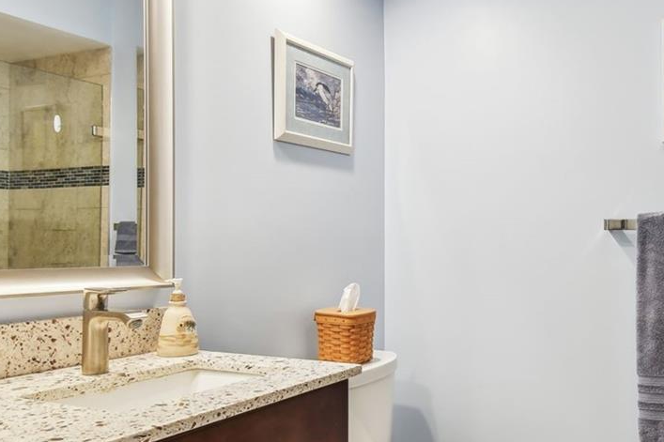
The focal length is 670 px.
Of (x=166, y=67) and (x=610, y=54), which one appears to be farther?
(x=610, y=54)

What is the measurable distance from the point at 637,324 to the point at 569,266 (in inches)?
11.7

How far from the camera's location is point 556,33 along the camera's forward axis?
7.22 feet

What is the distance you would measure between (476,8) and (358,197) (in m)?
0.79

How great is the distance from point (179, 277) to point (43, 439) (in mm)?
835

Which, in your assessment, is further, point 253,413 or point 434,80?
point 434,80

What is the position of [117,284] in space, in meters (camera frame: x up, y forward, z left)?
(-0.15, 1.64, 0.48)

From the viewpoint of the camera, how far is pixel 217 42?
1907 millimetres

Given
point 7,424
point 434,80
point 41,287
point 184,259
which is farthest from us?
point 434,80

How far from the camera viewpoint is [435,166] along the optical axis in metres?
2.45

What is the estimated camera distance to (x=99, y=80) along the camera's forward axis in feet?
5.42

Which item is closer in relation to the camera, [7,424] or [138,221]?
[7,424]

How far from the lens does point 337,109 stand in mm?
2317

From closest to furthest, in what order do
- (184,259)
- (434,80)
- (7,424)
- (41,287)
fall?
(7,424) → (41,287) → (184,259) → (434,80)

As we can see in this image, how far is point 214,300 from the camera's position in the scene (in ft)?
6.11

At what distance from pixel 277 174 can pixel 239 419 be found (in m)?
1.05

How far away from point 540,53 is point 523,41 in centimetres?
8

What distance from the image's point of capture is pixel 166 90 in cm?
174

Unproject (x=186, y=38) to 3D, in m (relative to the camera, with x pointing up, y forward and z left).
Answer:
(0.46, 1.83, 0.36)

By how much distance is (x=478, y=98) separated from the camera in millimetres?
2361

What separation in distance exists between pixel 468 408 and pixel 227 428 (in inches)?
56.2

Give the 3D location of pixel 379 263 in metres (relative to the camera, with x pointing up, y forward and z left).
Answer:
(-0.16, 2.54, -0.19)

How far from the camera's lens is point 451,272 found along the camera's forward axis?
240 cm
